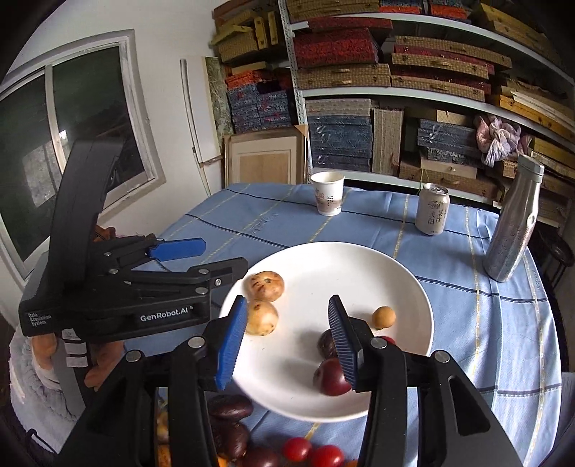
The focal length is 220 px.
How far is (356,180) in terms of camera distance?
50.60 inches

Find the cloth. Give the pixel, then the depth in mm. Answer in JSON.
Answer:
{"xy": [467, 323], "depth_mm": 214}

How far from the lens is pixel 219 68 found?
3.962 ft

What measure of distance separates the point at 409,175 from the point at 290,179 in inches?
28.58

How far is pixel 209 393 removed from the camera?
0.202 metres

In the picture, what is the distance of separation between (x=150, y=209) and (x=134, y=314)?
1381 millimetres

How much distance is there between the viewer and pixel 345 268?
0.324 metres

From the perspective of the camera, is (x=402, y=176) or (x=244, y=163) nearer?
(x=402, y=176)

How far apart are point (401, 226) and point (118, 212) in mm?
1375

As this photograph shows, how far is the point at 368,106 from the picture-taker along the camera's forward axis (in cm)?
100.1

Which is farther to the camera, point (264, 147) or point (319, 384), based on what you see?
point (264, 147)

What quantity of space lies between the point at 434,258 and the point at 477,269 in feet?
0.300

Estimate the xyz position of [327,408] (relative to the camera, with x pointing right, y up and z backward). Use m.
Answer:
(0.036, -0.153, -0.163)

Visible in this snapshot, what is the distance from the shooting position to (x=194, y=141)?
4.325 feet

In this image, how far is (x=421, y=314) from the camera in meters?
0.221

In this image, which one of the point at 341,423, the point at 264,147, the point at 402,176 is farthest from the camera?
the point at 264,147

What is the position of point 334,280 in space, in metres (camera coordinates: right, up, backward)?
(0.066, -0.051, -0.316)

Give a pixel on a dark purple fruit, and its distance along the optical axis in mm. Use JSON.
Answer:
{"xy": [325, 343], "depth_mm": 217}

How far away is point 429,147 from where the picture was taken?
0.925 metres
